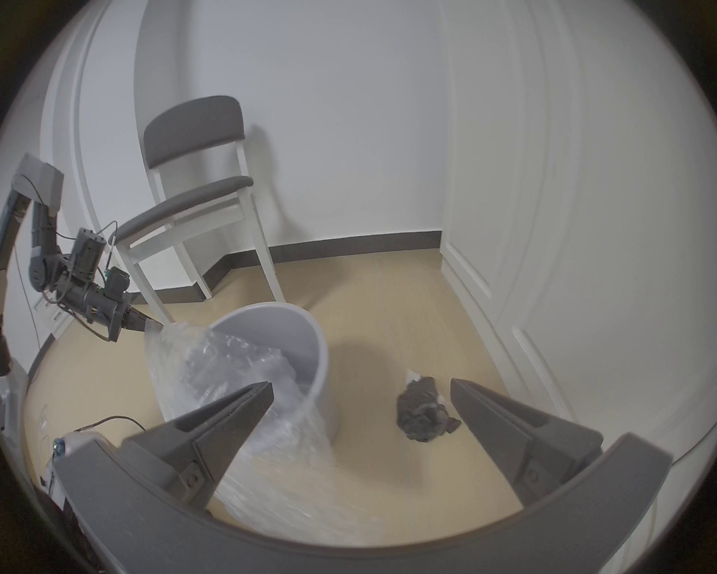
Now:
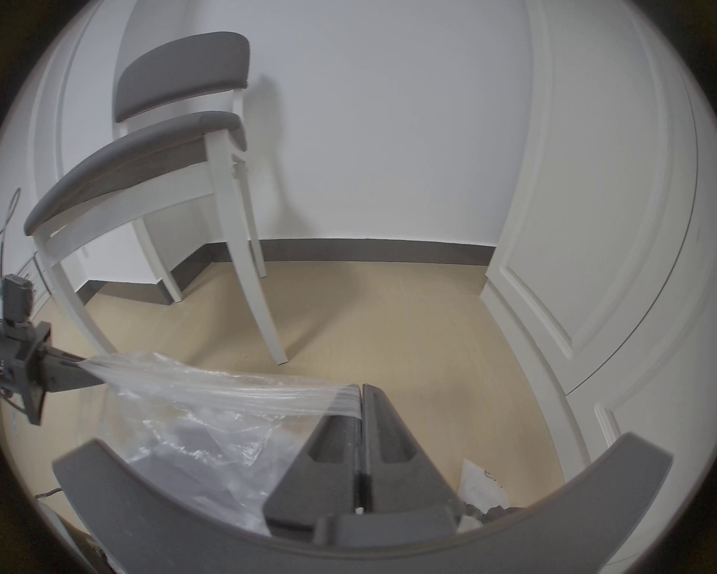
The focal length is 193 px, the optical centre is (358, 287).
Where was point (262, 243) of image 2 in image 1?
[270, 249]
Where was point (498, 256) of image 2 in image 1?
[444, 236]
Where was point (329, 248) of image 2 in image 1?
[321, 248]
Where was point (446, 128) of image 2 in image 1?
[395, 143]
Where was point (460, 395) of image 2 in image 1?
[412, 335]
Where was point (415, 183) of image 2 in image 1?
[378, 190]
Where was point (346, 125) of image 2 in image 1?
[320, 155]
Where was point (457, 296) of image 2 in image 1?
[421, 271]
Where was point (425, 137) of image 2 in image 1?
[380, 154]
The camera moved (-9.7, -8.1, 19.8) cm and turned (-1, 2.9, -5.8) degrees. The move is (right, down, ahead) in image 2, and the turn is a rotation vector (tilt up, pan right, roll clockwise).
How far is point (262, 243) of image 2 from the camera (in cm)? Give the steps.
Match in image 1: (270, 249)
Lens distortion: too large to triangulate
Depth ≈ 68.9 cm
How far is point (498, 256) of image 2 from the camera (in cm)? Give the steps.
Match in image 1: (444, 236)
Lens distortion: too large to triangulate
Depth ≈ 46.4 cm
